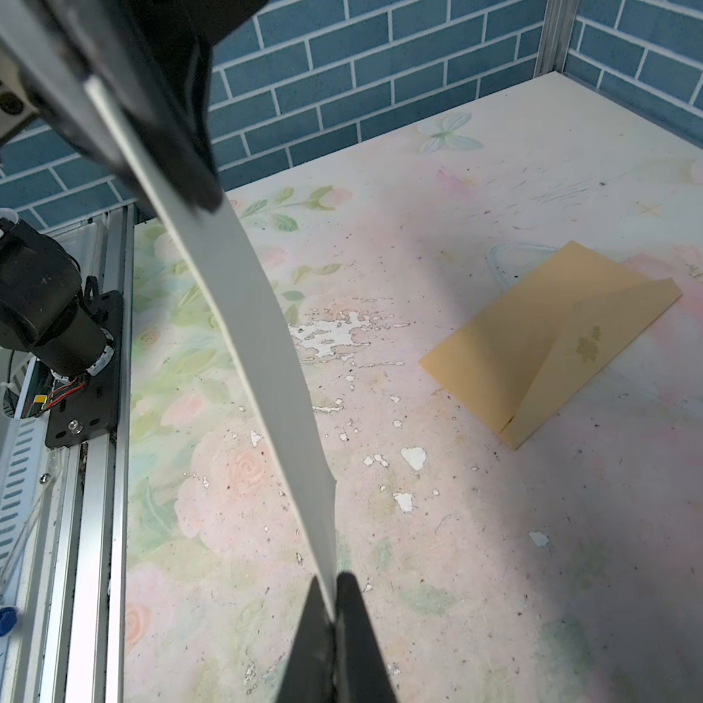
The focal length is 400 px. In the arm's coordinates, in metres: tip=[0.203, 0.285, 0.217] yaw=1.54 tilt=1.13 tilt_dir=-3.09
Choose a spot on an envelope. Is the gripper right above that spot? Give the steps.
Envelope: pixel (512, 364)
Going straight down, the gripper lands at: (324, 594)
Offset right in the image ≈ 0.138 m
Offset up in the image ≈ 0.200 m
Image right, in the arm's axes = (cos(yaw), sin(yaw)) = (cos(1.54), sin(1.54)) = (0.031, 1.000)
Image up, in the arm's axes = (-sin(yaw), cos(yaw)) = (-1.000, 0.031)
Move = offset right × image right + offset up × image up = 0.138 × (0.031, 1.000) + 0.200 × (-1.000, 0.031) = (-0.196, 0.144) m
New position = tip + move = (0.203, 0.285) + (-0.196, 0.144) = (0.007, 0.429) m
Length of the move = √((-0.196)² + 0.144²) = 0.243 m
Lined up (within 0.02 m)? 0.243 ≥ 0.02, so no
